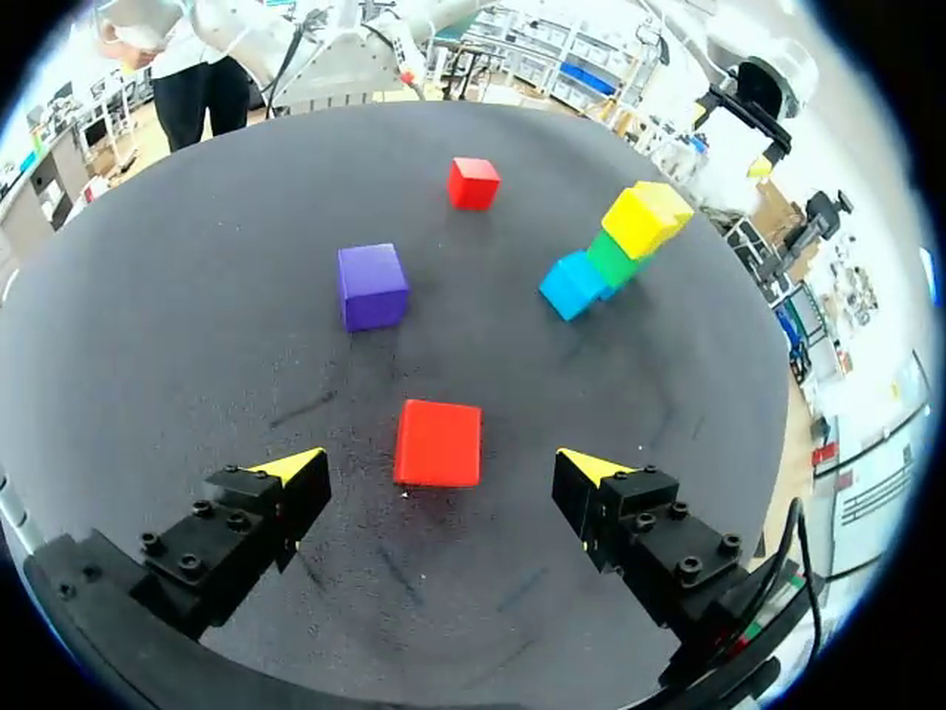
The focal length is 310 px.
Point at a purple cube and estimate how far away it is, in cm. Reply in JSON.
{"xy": [371, 286], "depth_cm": 13.2}
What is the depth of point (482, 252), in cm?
20.0
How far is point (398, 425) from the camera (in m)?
0.134
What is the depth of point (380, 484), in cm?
12.0
